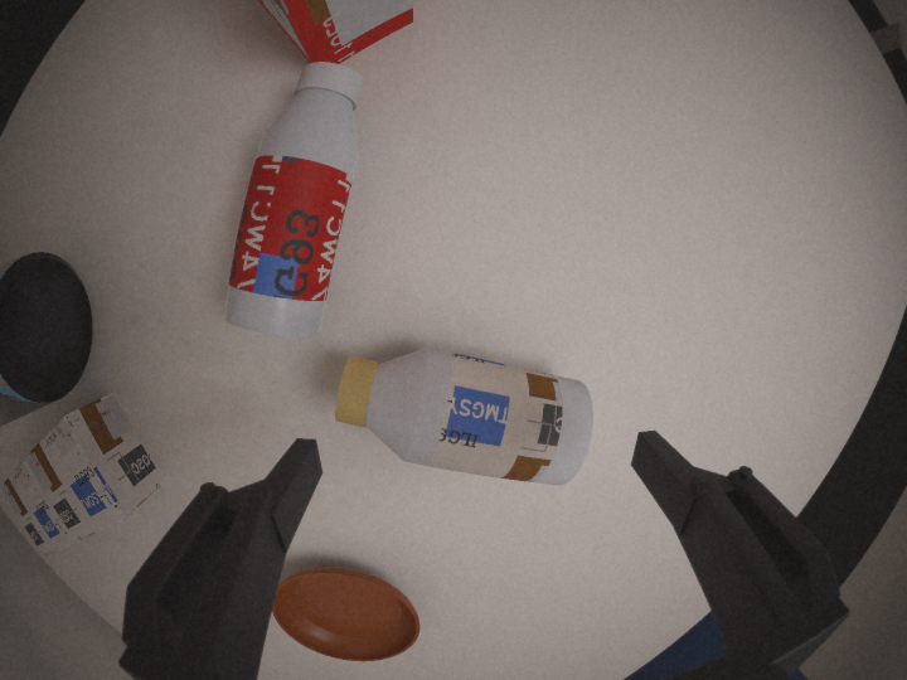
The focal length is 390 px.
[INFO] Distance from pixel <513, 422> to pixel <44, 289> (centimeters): 26
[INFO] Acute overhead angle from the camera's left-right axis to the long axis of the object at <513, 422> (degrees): 14
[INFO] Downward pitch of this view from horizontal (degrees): 79
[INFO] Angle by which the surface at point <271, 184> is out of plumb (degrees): 80
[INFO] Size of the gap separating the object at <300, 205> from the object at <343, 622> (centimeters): 14
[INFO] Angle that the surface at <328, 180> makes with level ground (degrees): 49
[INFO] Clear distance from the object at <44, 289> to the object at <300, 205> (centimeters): 12
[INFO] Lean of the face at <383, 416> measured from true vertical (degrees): 58
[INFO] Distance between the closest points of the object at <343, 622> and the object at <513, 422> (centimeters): 9
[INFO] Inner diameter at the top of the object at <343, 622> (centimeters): 10
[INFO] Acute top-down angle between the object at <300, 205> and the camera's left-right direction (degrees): 77
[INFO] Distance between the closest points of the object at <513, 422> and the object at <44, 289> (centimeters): 17
